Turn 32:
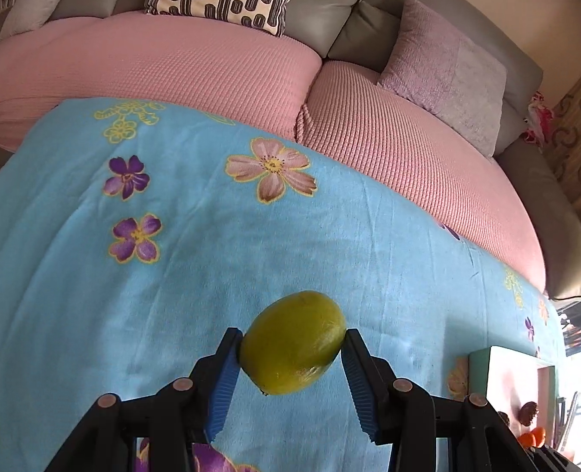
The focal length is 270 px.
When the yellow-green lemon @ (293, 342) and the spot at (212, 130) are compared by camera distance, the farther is the spot at (212, 130).
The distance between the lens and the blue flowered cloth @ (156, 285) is 6.3 inches.
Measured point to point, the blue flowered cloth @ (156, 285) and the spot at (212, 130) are 6.7 inches apart.
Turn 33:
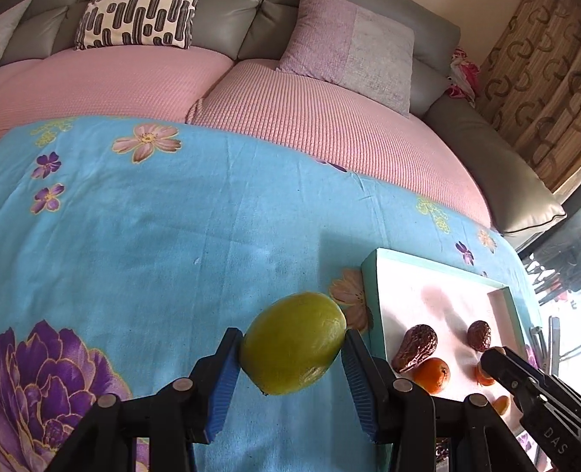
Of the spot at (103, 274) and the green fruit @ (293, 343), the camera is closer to the green fruit @ (293, 343).
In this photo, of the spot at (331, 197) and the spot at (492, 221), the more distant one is the spot at (492, 221).
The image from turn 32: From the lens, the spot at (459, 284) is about 10.7 inches away.
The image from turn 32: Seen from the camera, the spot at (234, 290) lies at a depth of 7.1 inches.
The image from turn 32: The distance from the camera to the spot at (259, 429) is 5.3 inches.
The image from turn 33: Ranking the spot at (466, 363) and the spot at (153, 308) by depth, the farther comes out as the spot at (466, 363).
